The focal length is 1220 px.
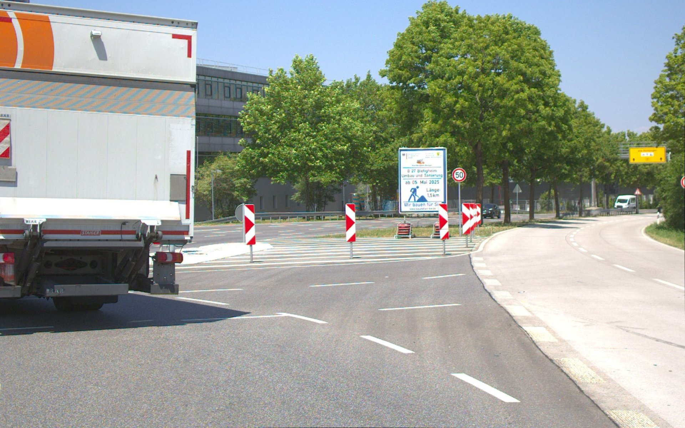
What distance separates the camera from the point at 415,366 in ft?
36.4

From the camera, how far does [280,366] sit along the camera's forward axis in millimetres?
10967

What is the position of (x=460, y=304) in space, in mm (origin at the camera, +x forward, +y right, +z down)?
(17659, 1742, 1365)

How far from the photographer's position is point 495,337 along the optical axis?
13547 millimetres

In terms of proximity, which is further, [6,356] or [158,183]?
[158,183]

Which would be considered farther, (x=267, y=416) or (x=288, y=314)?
(x=288, y=314)

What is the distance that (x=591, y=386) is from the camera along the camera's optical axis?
10078 millimetres

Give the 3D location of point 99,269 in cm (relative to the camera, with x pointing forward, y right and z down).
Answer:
(1464, -289, 71)

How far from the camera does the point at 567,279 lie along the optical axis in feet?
79.1

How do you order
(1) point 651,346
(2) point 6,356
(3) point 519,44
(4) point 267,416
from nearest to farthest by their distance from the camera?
(4) point 267,416
(2) point 6,356
(1) point 651,346
(3) point 519,44

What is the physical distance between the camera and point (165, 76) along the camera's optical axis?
44.8ft

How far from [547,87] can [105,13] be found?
216ft

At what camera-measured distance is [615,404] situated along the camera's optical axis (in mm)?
9085

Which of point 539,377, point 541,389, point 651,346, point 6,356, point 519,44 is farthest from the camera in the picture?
point 519,44

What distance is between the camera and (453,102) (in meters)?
70.0

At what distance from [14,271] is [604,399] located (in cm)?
657

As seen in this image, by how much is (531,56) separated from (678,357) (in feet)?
202

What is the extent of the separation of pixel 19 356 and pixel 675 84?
194 feet

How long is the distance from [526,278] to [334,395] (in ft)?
50.1

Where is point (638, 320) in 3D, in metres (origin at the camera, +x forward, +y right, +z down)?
(15.74, 3.84, 1.42)

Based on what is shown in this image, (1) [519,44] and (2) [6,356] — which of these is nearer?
(2) [6,356]

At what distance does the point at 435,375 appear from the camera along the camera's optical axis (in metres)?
10.5

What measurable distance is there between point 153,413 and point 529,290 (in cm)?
1307
